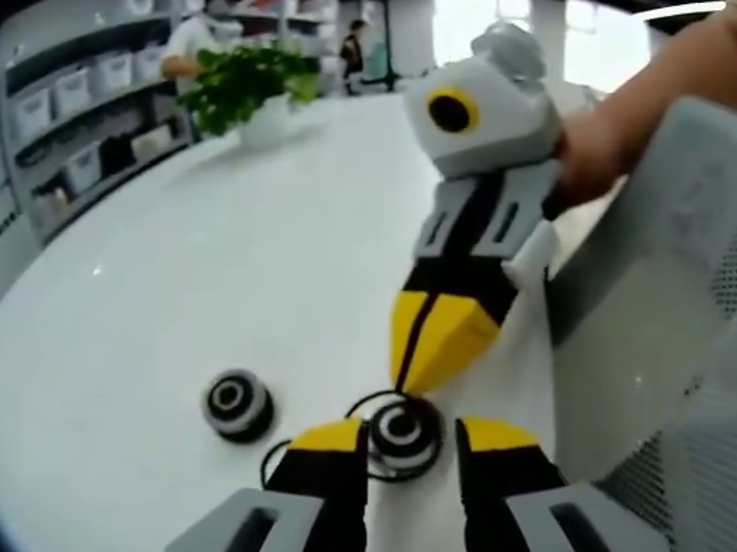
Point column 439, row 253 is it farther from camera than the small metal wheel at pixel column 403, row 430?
yes
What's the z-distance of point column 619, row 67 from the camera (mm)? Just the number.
2704
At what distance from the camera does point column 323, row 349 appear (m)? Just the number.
0.202
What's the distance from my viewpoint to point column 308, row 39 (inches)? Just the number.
118.4
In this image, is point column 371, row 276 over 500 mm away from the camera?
no
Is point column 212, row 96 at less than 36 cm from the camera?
no
